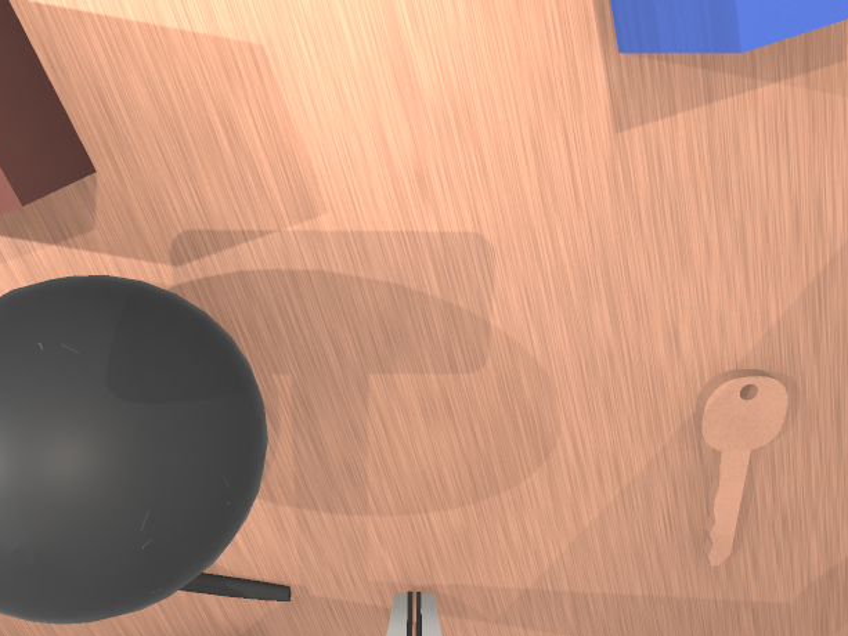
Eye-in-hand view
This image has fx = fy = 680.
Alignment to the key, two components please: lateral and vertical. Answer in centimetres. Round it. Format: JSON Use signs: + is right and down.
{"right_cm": 7, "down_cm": -4}
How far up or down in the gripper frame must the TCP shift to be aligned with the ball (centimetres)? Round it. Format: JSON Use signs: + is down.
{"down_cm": -7}
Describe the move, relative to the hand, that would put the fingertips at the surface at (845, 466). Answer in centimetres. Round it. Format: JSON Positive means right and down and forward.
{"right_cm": 10, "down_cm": -3, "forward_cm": 1}
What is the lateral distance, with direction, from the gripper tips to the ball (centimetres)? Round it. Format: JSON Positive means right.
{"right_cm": -4}
